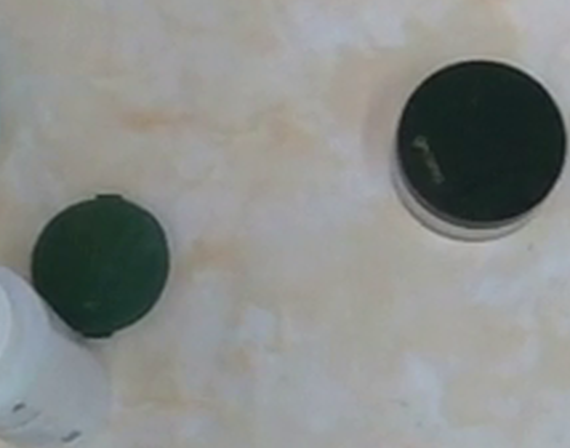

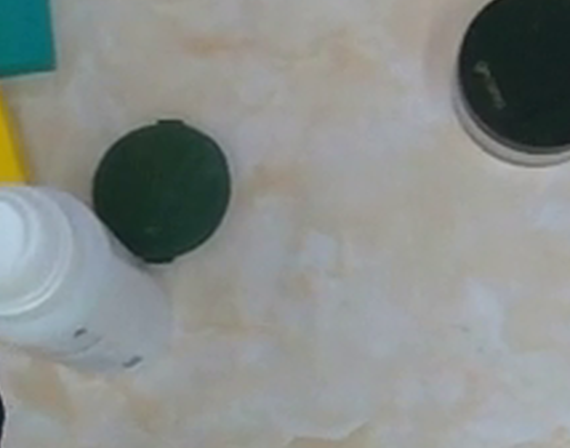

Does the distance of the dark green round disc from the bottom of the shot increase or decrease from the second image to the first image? decrease
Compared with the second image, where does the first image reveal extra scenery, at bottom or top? top
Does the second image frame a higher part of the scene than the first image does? no
